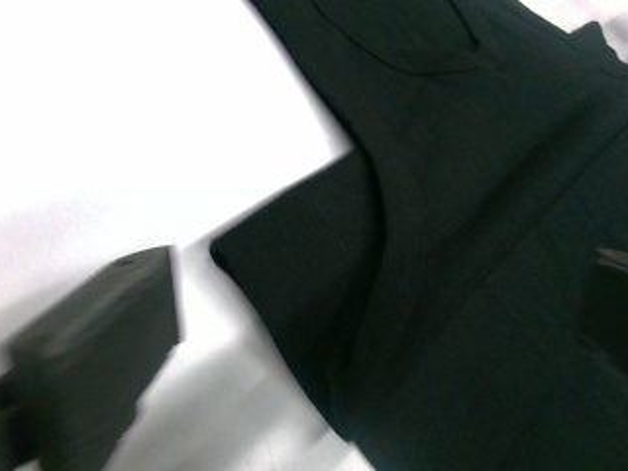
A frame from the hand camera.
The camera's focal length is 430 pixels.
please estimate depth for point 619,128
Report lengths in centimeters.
28.0
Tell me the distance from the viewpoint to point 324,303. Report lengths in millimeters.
151
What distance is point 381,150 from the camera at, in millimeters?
191
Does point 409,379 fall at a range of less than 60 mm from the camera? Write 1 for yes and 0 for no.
0
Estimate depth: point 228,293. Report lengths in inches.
5.6
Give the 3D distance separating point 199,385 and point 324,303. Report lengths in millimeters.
49
